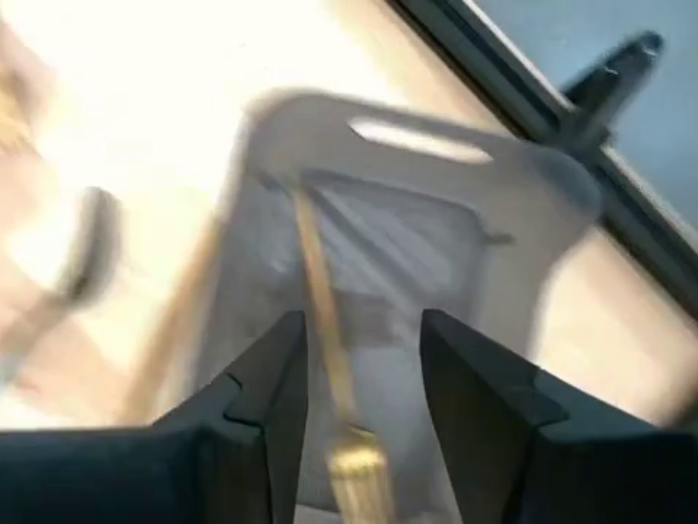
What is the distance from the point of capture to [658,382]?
272mm

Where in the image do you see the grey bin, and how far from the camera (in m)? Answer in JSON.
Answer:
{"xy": [416, 232], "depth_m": 0.262}

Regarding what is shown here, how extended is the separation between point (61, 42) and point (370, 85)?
17.2 cm

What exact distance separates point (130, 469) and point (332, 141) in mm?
241

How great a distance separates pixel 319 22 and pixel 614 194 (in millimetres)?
186

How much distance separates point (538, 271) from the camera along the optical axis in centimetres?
26.8

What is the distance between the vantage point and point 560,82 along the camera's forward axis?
0.264 m

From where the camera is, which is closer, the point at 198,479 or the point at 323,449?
the point at 198,479

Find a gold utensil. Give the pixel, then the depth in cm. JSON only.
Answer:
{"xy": [323, 315], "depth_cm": 25.5}

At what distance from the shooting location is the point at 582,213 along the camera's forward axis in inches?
10.65

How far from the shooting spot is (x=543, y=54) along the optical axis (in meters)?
0.265

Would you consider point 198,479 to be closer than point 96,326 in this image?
Yes

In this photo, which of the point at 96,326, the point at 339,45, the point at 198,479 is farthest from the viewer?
the point at 339,45

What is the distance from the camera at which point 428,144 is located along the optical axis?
265 millimetres

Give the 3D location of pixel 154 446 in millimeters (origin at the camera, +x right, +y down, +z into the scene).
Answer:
(-15, 14, 34)

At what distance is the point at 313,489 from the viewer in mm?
250

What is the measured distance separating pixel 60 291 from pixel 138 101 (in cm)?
11.2

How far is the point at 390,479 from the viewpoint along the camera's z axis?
254 millimetres

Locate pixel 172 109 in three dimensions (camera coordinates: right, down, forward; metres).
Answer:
(-0.097, -0.083, 0.252)
